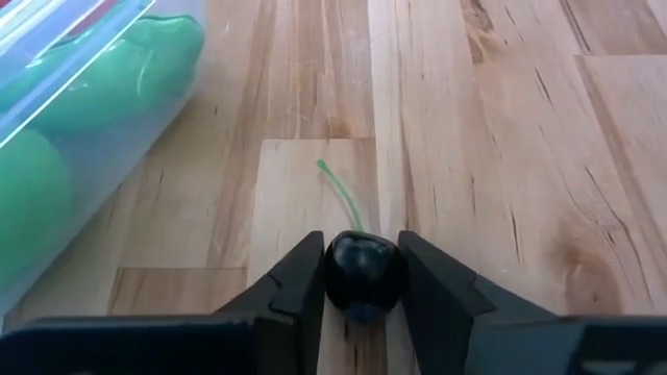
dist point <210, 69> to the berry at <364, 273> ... 4.4 inches
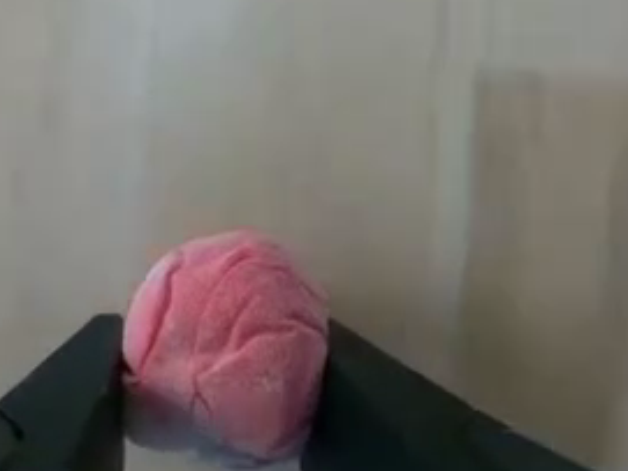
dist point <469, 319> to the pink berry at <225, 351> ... 1.9 inches
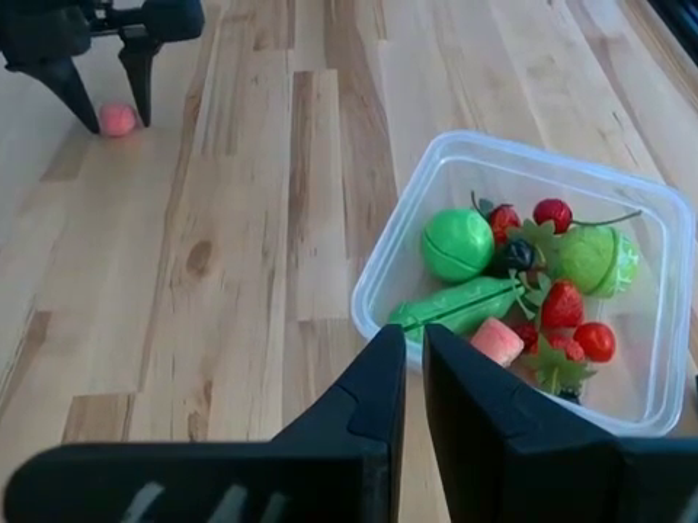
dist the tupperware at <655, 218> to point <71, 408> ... 16.7 inches
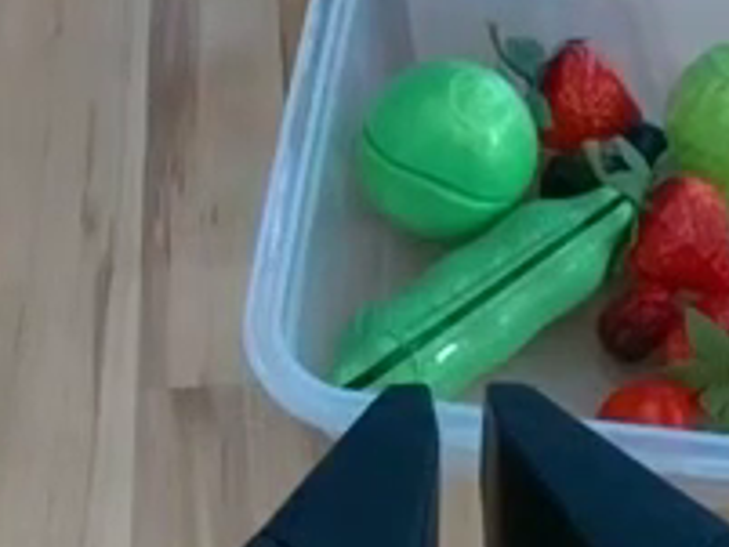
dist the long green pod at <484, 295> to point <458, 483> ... 2.1 inches
